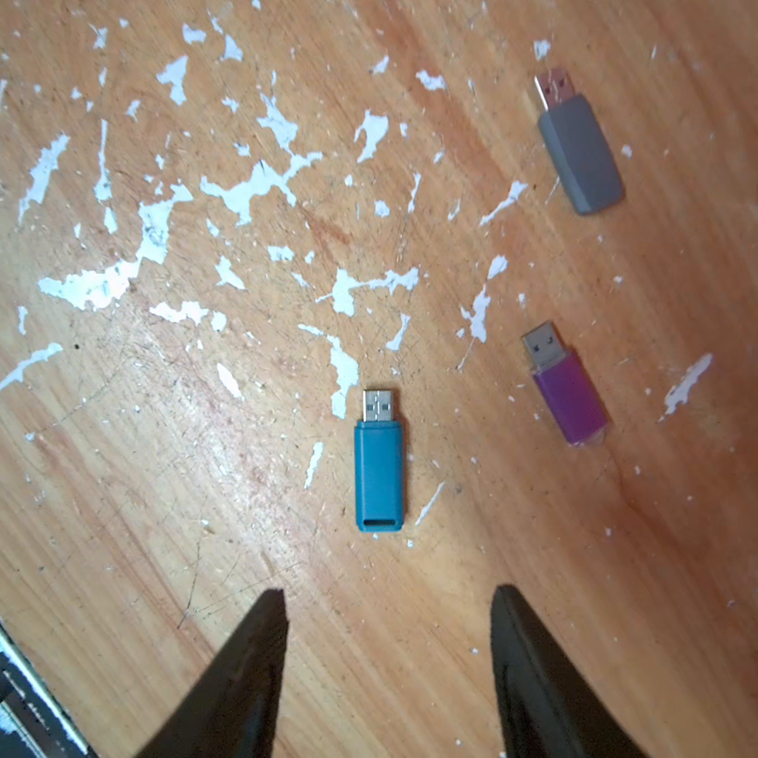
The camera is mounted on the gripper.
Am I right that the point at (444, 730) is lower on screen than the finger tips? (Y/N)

Y.

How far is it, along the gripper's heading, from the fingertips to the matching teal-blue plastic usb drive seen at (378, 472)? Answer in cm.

The matching teal-blue plastic usb drive seen at (378, 472): 7.6 centimetres.

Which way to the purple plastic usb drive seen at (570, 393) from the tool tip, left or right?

Right, no doubt.

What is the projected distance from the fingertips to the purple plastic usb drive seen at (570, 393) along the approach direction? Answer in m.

Estimated 0.089 metres.

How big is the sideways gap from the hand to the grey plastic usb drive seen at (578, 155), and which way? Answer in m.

Estimate: 0.072 metres right.

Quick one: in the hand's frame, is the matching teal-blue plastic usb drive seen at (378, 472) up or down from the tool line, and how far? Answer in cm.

For the arm to point straight at the matching teal-blue plastic usb drive seen at (378, 472), its up/down shift in gripper coordinates is 2.4 centimetres down.

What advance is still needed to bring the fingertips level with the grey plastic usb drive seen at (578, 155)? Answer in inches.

5.0 inches forward.

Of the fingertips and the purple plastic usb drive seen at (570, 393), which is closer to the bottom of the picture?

The fingertips are nearer the bottom of the picture than the purple plastic usb drive seen at (570, 393).

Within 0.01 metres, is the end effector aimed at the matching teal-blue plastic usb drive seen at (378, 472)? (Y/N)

N.

